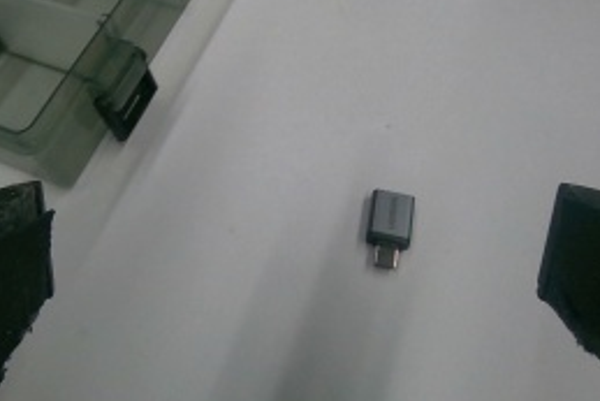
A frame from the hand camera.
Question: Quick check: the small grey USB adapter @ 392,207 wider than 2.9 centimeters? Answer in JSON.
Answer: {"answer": false}

